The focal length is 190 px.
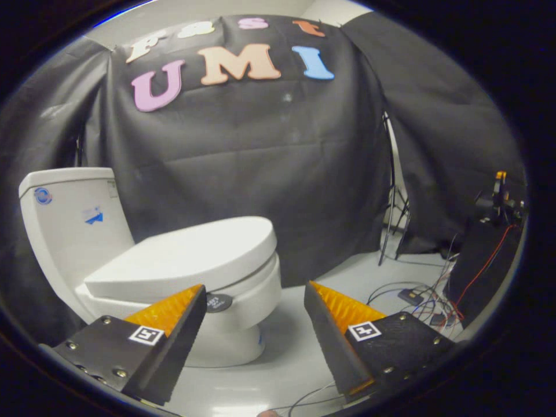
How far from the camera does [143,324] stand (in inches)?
2.68

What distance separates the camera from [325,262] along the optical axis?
856mm

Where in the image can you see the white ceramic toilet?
(228, 330)

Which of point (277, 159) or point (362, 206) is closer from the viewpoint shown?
point (277, 159)

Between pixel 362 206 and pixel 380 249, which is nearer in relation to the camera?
pixel 362 206

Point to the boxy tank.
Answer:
(72, 226)

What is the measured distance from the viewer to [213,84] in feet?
2.044

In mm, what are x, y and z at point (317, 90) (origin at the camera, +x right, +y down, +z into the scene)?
(198, -610, 690)

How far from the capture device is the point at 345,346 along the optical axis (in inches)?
2.48

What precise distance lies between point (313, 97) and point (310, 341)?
3.561 feet

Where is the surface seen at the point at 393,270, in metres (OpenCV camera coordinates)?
(0.599, 0.348, 0.788)

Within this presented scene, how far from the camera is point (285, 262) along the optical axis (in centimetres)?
80.2

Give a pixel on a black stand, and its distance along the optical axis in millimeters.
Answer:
[393,214], 977 millimeters

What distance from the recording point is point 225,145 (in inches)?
27.18

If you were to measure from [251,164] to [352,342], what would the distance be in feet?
2.343

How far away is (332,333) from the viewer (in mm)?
81

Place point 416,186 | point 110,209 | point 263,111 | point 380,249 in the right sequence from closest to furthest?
point 110,209, point 263,111, point 416,186, point 380,249

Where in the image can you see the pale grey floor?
(286, 359)

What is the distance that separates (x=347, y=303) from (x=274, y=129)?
0.739 metres

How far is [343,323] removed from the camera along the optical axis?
0.283 ft

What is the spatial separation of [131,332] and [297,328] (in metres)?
0.657
